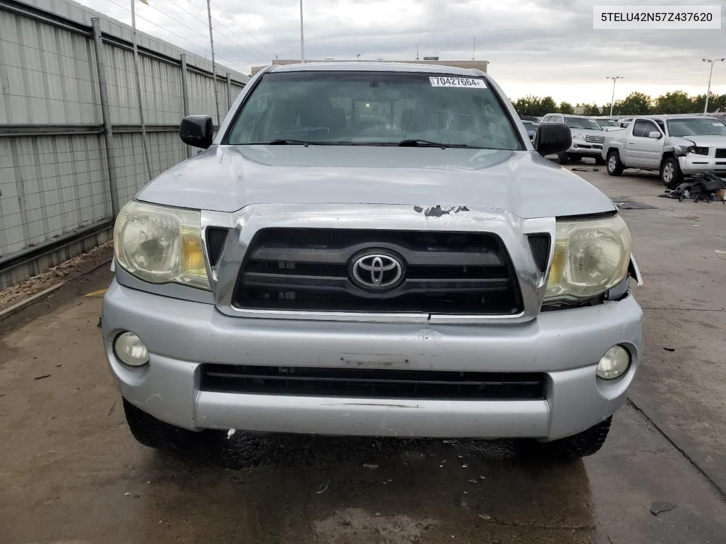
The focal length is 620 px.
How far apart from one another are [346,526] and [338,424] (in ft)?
1.71

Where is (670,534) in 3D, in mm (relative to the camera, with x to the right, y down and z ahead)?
(1144, 979, 2297)

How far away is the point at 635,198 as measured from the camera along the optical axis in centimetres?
1261

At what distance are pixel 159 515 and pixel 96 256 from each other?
15.6 feet

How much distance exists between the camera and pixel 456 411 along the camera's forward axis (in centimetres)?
203

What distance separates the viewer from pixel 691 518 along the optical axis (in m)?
2.39

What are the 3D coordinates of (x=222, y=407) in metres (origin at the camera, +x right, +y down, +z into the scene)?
(-0.46, 0.45, 2.04)

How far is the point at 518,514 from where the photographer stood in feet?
7.89

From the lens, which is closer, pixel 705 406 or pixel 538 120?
pixel 705 406

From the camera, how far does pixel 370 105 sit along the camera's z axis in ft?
11.1

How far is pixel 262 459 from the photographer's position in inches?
108

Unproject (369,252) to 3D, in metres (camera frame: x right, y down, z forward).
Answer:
(0.02, -0.06, 2.03)

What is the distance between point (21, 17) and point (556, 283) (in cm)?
549

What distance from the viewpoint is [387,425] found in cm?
204

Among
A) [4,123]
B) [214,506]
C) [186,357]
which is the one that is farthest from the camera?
[4,123]

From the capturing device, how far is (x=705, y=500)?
2.51 metres

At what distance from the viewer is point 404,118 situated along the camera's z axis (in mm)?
3377

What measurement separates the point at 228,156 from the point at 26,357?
207 cm

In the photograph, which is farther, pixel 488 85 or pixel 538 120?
pixel 538 120

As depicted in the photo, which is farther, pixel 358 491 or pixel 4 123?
pixel 4 123

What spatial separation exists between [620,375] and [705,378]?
190cm

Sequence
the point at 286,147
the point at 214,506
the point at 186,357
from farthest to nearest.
1. the point at 286,147
2. the point at 214,506
3. the point at 186,357

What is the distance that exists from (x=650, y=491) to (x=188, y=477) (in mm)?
1934
